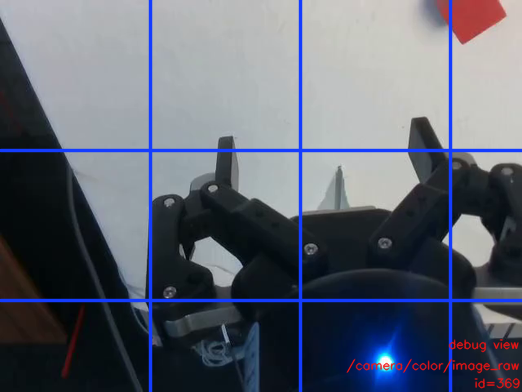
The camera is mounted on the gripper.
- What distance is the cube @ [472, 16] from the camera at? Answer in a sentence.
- The cube @ [472, 16] lies at roughly 19.2 inches from the camera.
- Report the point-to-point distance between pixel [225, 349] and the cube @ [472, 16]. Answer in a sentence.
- Pixel [225, 349] and the cube @ [472, 16] sit about 31.5 inches from each other.
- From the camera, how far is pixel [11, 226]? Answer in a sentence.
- The depth of pixel [11, 226] is 53.7 inches.
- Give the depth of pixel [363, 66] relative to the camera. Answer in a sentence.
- The distance between the lens and pixel [363, 66] is 23.1 inches.
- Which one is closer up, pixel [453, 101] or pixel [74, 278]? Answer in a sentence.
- Between pixel [453, 101] and pixel [74, 278], the one that comes first in depth is pixel [453, 101].
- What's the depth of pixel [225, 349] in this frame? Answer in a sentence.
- Relative to the camera, pixel [225, 349] sits at a depth of 41.5 inches.
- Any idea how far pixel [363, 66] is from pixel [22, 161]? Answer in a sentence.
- Pixel [363, 66] and pixel [22, 161] sit about 51.3 inches from each other.
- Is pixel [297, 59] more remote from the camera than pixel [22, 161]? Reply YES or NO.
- NO
